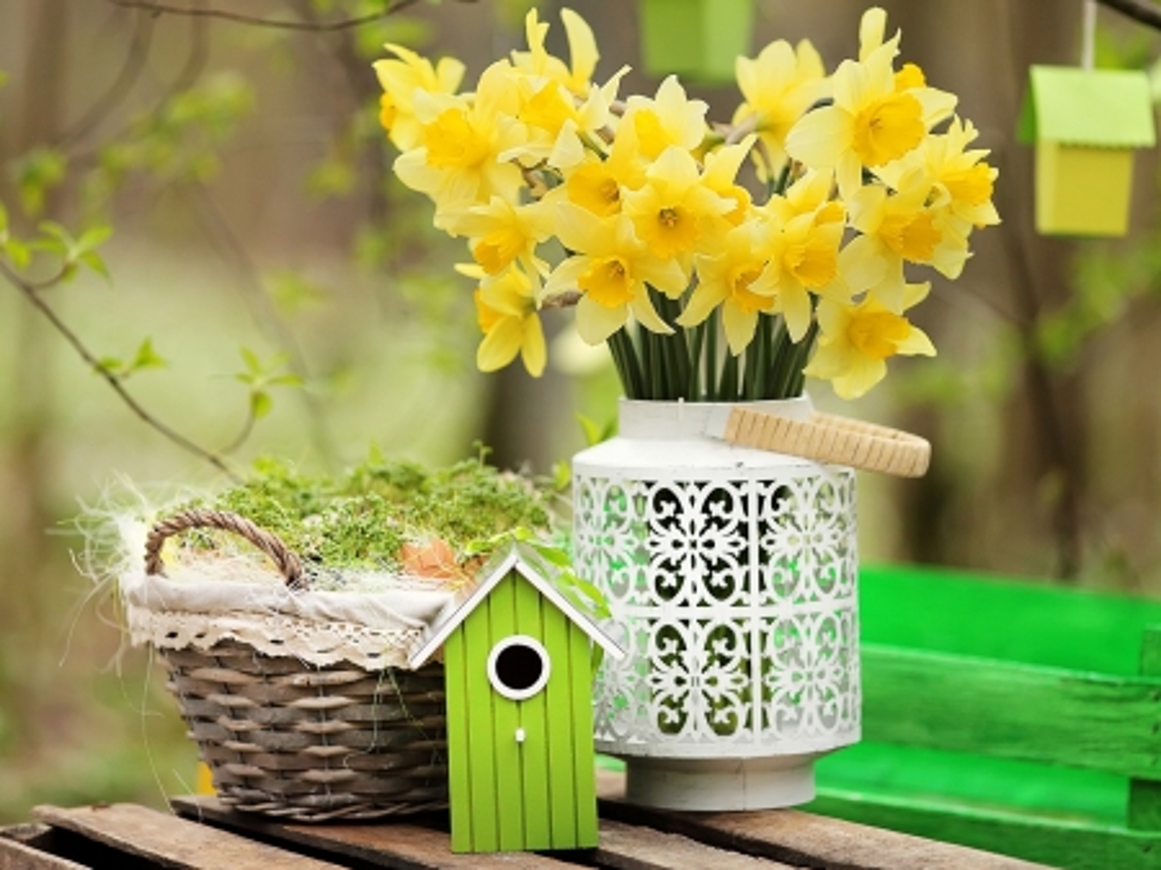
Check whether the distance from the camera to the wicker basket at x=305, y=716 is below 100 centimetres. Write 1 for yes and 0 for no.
0

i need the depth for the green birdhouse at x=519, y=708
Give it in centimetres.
162.5 centimetres or so.

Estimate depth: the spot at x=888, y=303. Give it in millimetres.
Maybe 1657 millimetres.

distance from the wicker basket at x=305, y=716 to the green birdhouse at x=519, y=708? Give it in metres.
About 0.133 metres apart.

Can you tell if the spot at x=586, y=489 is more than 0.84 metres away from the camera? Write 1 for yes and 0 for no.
1

